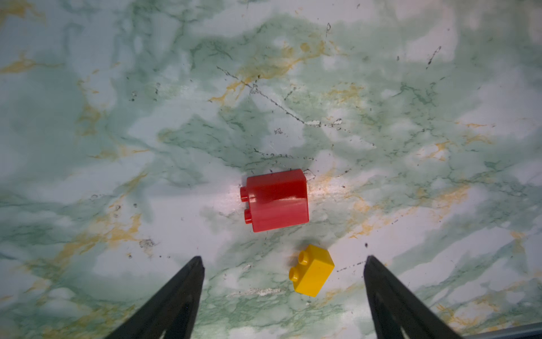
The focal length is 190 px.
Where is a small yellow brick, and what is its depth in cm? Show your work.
Position in the image: (312, 274)
Edges: (298, 263), (326, 279)
Size in the image = sqrt((326 - 298)^2 + (279 - 263)^2) = 32 px
Real size: about 2.4 cm
Depth = focal length * real size / size in the image = 190 * 2.4 / 32 = 14.2 cm
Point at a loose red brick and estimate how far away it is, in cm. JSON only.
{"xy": [277, 199], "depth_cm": 12.2}
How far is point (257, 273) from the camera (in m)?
0.156
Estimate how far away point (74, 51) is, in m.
0.098
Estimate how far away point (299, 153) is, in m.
0.132
